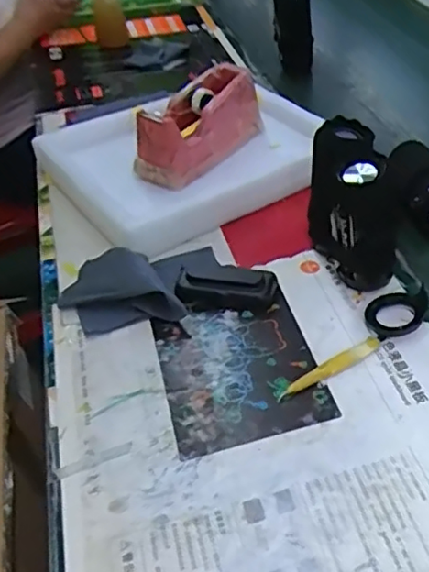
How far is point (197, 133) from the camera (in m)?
0.79
